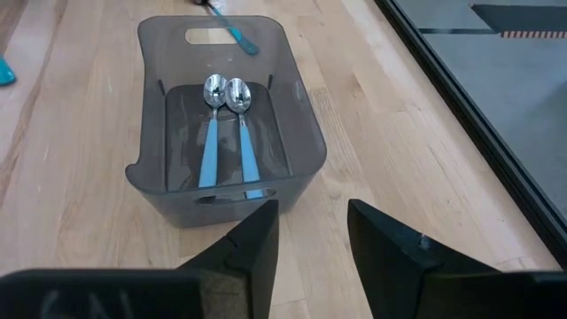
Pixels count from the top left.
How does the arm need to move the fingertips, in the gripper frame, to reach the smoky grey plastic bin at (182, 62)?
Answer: That's 12.5 centimetres left, 4.7 centimetres up and 23.5 centimetres forward.
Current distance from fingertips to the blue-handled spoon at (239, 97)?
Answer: 23.6 centimetres from the fingertips.
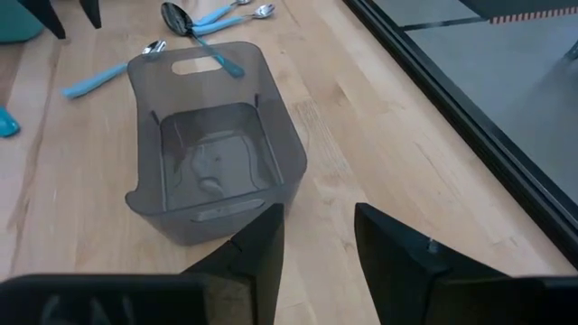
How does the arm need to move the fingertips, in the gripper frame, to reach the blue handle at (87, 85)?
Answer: That's 27.6 centimetres left, 2.0 centimetres up and 29.1 centimetres forward.
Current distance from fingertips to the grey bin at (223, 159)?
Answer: 23.7 centimetres from the fingertips.
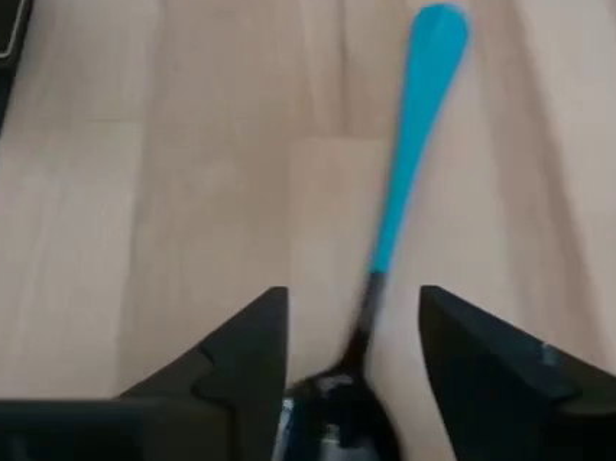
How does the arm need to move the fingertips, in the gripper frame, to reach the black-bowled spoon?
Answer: That's 0.3 centimetres left, 3.3 centimetres down and 1.0 centimetres back.
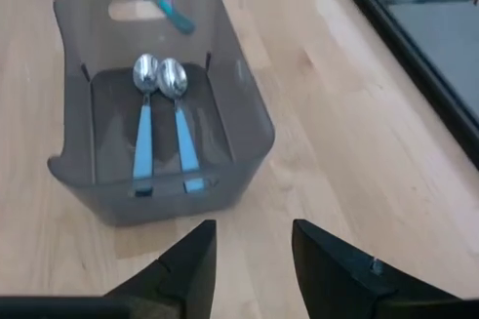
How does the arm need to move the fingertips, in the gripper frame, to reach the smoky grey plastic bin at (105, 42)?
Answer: That's 12.4 centimetres left, 7.1 centimetres up and 23.3 centimetres forward.
